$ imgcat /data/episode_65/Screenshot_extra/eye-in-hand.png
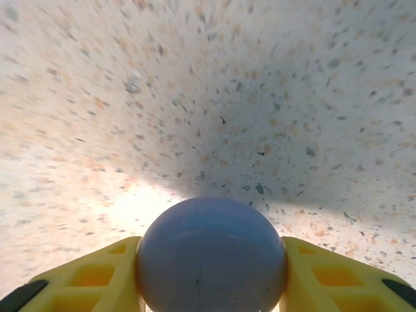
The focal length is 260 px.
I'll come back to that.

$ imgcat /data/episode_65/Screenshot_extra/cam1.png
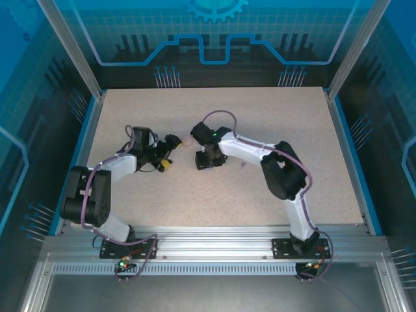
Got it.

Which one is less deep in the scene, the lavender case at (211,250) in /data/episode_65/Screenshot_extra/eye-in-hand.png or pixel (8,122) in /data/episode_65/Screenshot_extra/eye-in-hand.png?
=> lavender case at (211,250) in /data/episode_65/Screenshot_extra/eye-in-hand.png
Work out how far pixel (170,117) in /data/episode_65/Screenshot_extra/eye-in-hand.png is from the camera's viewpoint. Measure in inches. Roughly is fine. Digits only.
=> 4
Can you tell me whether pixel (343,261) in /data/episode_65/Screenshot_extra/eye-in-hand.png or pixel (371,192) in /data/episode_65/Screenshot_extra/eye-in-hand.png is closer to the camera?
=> pixel (343,261) in /data/episode_65/Screenshot_extra/eye-in-hand.png
